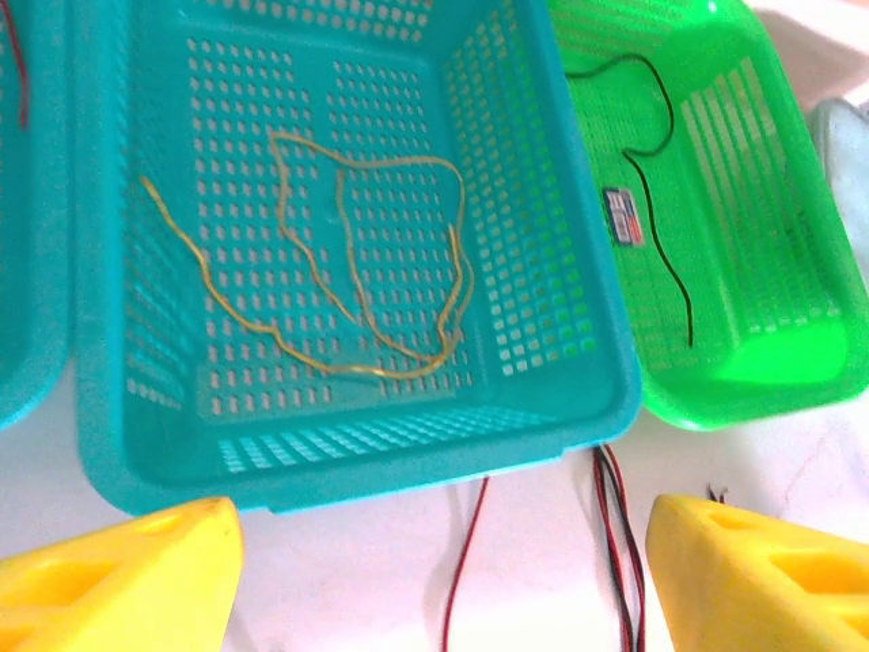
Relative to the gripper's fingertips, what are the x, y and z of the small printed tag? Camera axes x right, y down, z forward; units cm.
(16.3, -13.5, 37.5)
